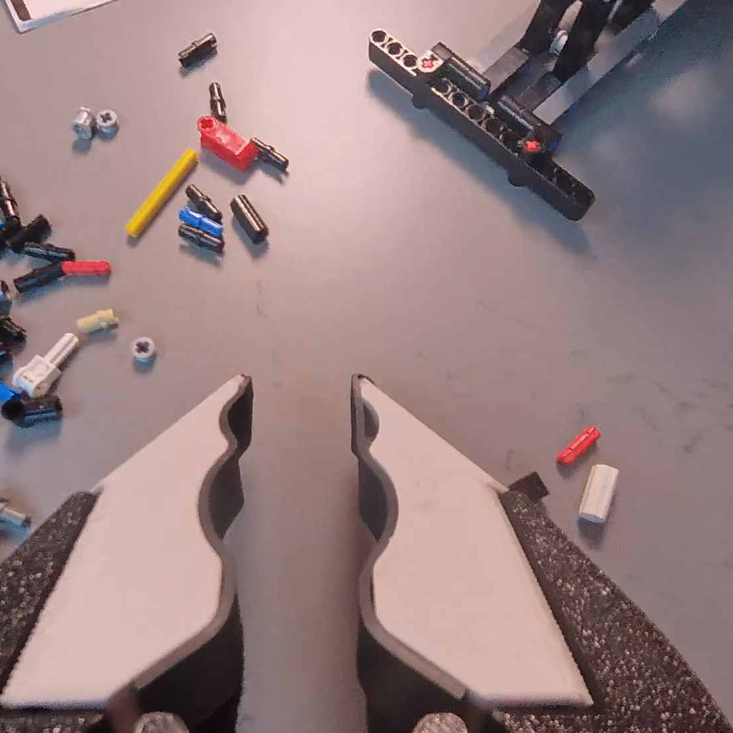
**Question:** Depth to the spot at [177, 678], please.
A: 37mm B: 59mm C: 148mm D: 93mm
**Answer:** B

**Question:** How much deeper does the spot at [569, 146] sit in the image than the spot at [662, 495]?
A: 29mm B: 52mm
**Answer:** B

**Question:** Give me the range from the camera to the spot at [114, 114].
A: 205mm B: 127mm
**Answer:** A

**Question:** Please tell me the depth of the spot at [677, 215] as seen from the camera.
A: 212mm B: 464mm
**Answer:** A

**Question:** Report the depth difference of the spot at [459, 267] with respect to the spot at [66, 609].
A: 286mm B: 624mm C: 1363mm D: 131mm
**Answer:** D

